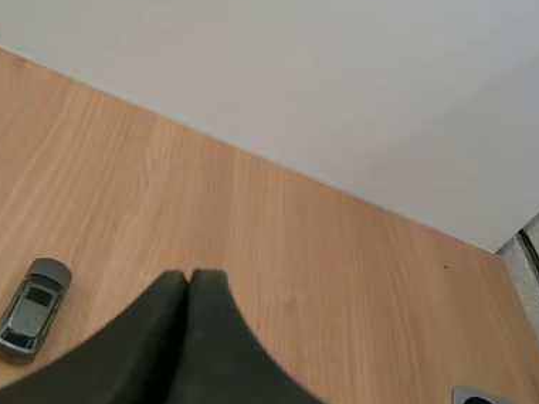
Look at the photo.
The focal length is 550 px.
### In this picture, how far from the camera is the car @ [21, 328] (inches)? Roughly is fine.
12 in

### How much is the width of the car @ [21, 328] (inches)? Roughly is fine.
1 in

